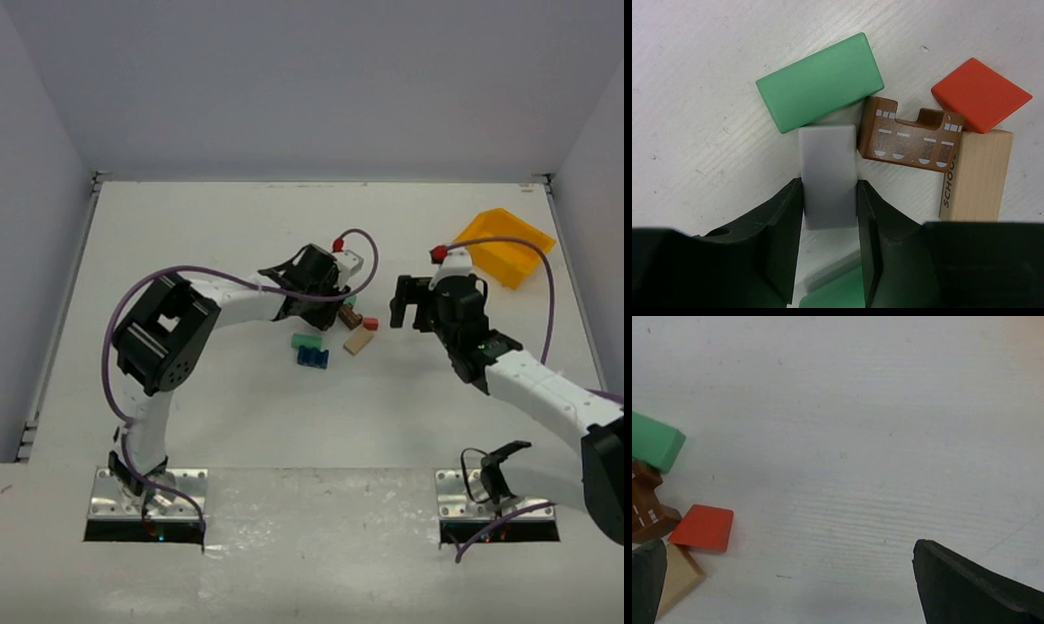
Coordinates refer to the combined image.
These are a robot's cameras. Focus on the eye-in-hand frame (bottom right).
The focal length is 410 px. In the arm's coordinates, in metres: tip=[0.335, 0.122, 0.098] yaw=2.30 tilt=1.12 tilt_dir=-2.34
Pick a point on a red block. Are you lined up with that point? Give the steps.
Red block: pixel (704, 528)
Spot straight below the gripper: (819, 562)
Error right in the picture ≈ -0.069 m
Error up in the picture ≈ 0.020 m
Picture right, in the arm's axes = (cos(yaw), sin(yaw)) = (cos(2.30), sin(2.30)) = (-0.666, 0.746)
Picture up, in the arm's axes = (-sin(yaw), cos(yaw)) = (-0.746, -0.666)
Move = error right · picture right + error up · picture up = -0.069 · (-0.666, 0.746) + 0.020 · (-0.746, -0.666) = (0.031, -0.065) m
New position = tip + move = (0.335, 0.122) + (0.031, -0.065) = (0.366, 0.057) m
Distance to move = √(0.031² + (-0.065)²) = 0.072 m
Lined up (within 0.02 m)? 0.072 ≥ 0.02, so no
